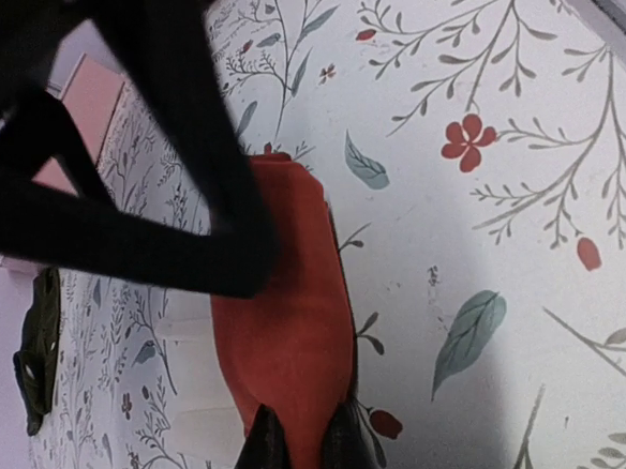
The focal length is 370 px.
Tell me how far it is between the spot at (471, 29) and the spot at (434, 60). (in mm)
19 mm
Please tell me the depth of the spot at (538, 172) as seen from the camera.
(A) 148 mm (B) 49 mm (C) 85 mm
C
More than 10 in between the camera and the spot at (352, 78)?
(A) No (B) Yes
A
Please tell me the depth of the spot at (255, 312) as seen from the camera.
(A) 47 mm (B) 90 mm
B
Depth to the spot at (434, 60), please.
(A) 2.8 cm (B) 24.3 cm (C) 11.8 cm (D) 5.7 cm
C
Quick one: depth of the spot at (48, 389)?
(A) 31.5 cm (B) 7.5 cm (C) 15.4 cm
A
